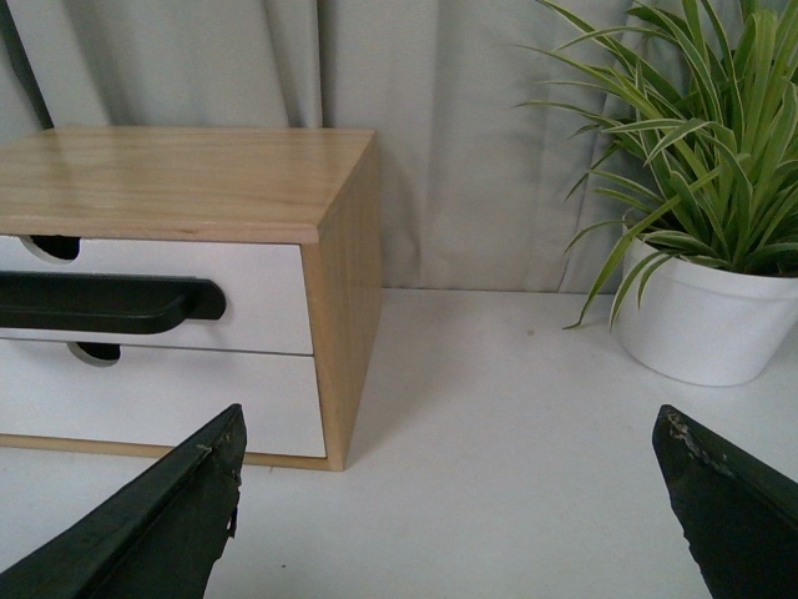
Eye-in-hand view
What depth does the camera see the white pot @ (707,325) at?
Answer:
43.7 centimeters.
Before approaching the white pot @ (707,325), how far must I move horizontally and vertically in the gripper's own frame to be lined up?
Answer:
26.4 centimeters to the right and 16.4 centimeters down.
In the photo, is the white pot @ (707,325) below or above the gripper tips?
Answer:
Above.
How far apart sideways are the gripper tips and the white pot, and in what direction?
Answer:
26.4 centimeters to the right.
